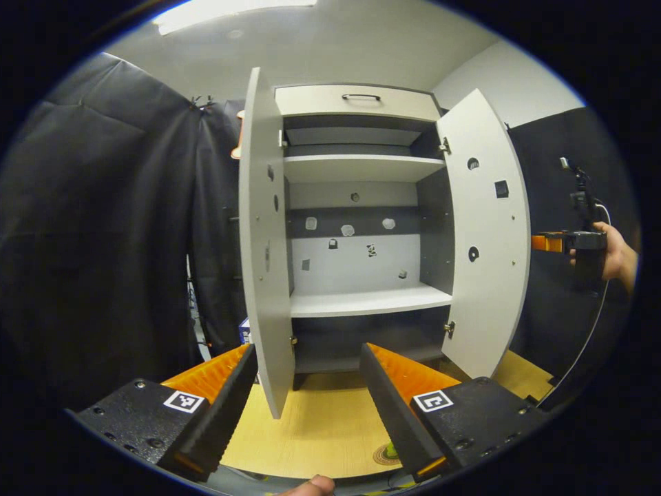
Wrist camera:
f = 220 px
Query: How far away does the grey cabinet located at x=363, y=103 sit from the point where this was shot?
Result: approx. 510 mm
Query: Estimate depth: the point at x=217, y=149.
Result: approx. 814 mm
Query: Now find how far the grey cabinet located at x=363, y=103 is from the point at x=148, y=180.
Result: approx. 725 mm
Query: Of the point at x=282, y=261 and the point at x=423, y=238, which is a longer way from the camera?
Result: the point at x=423, y=238
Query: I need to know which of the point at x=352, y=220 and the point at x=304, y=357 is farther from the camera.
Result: the point at x=352, y=220
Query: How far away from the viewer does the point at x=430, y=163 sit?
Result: approx. 552 mm
